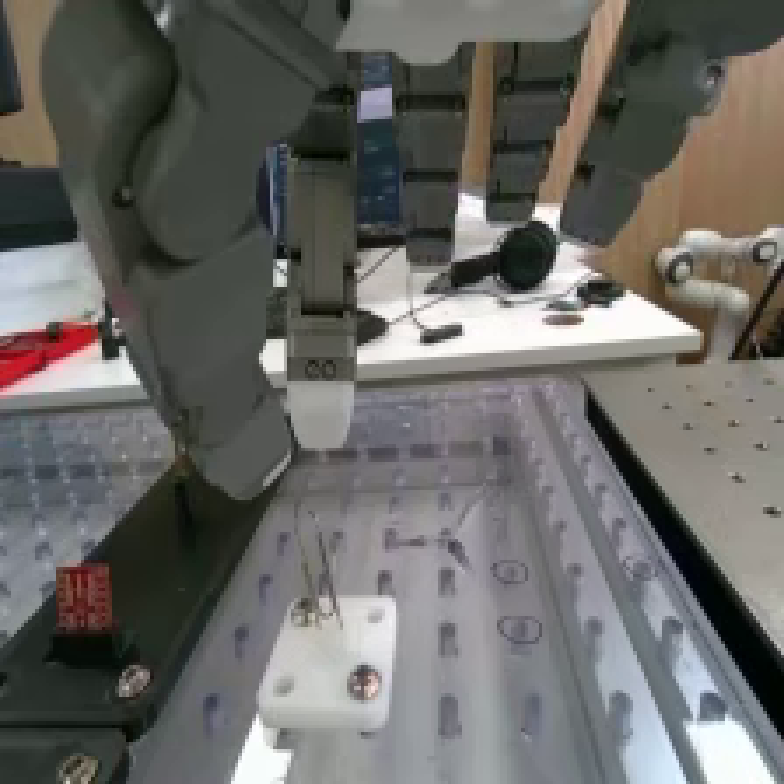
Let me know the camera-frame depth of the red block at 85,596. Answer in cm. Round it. 17
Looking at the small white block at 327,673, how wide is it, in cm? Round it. 4
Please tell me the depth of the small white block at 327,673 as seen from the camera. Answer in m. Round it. 0.15
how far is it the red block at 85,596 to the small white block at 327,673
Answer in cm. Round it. 9
